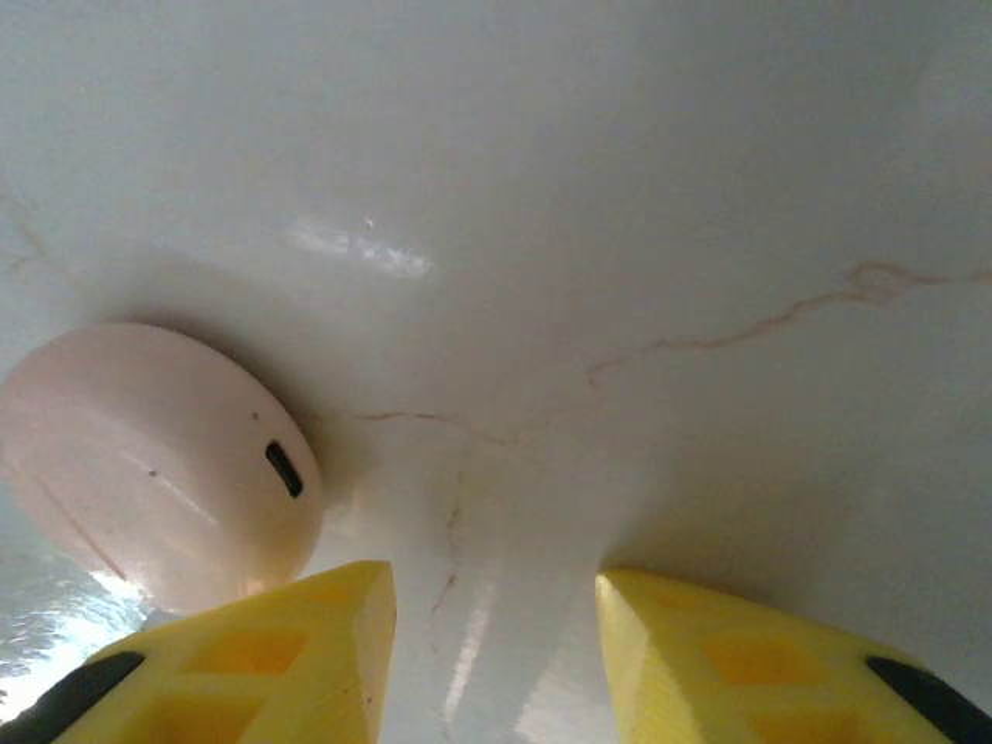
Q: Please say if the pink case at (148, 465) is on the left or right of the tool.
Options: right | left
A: left
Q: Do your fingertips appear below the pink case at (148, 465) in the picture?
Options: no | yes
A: yes
